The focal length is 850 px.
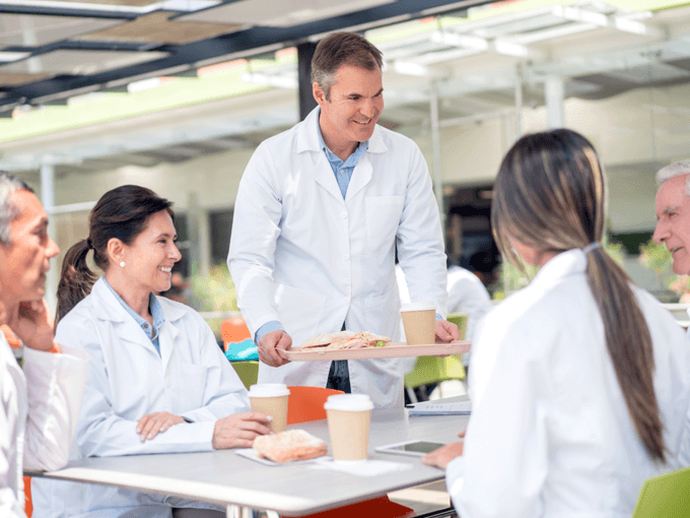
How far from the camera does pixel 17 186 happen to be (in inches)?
65.4

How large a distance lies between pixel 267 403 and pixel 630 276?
0.91m

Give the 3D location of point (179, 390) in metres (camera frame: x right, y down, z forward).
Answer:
(-0.45, 0.36, 2.30)

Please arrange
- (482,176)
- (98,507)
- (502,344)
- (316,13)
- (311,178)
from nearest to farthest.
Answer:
(502,344)
(98,507)
(311,178)
(316,13)
(482,176)

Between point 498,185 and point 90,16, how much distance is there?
4126 millimetres

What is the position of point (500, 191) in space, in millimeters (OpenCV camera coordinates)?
(273, -118, 1501)

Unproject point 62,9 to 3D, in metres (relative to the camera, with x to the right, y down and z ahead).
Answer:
(-1.61, -1.42, 4.81)

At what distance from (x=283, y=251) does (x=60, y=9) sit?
2637 mm

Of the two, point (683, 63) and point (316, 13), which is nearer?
point (316, 13)

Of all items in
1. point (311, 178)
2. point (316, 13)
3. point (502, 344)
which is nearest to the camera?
point (502, 344)

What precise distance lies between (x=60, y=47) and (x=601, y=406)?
5.33 metres

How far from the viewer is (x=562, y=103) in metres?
8.55

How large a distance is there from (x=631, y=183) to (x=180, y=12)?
4781 millimetres

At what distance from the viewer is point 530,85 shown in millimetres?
8759

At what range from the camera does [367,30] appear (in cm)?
527

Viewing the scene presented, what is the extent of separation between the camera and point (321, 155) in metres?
3.03

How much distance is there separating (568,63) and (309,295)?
20.8 feet

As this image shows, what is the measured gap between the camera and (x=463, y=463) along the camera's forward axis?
149cm

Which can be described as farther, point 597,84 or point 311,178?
point 597,84

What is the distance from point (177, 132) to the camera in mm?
11403

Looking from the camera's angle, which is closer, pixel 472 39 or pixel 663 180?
pixel 663 180

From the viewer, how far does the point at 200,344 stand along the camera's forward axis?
2.41 meters

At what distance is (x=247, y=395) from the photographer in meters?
2.42
